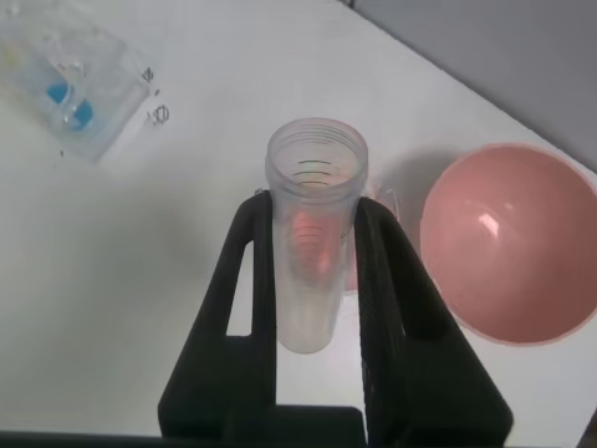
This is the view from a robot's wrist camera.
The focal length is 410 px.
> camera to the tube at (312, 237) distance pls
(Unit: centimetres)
Maybe 13 cm.
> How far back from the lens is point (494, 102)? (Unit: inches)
Estimated at 15 in.
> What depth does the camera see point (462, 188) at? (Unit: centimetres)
Its depth is about 34 cm.
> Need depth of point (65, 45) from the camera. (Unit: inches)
Somewhere near 13 in.
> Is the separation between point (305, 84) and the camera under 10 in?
no
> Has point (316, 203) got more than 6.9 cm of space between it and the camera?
yes
